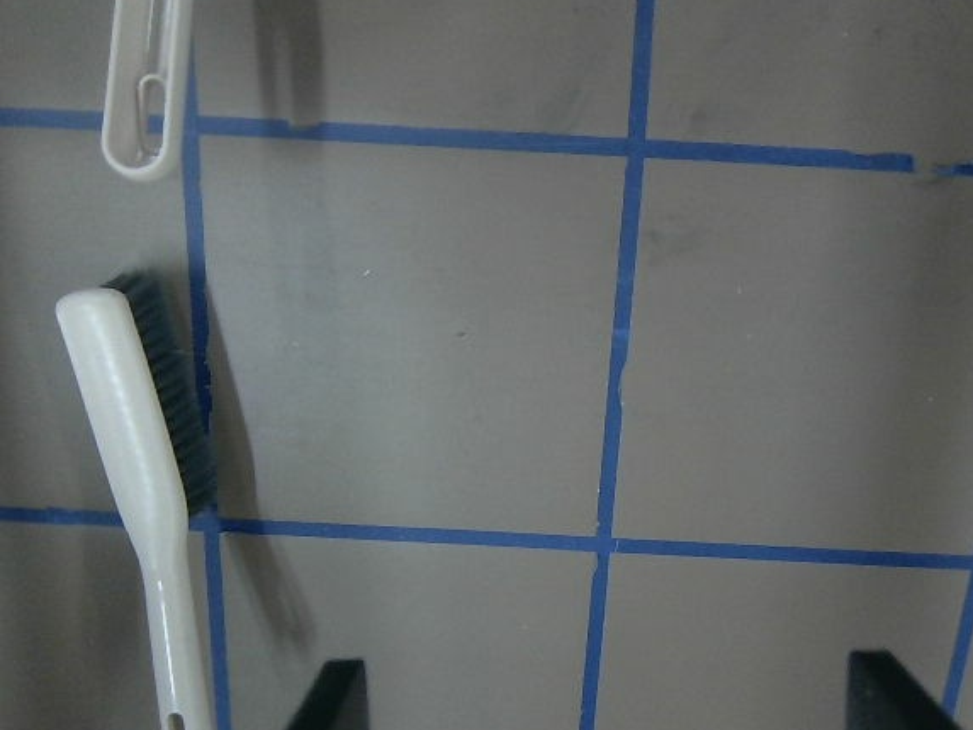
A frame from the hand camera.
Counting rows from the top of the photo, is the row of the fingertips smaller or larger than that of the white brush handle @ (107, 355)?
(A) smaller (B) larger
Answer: (B)
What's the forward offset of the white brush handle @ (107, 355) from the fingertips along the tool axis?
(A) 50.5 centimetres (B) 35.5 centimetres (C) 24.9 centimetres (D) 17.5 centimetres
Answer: (C)
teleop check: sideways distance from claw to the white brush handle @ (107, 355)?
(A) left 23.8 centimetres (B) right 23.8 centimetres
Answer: (A)
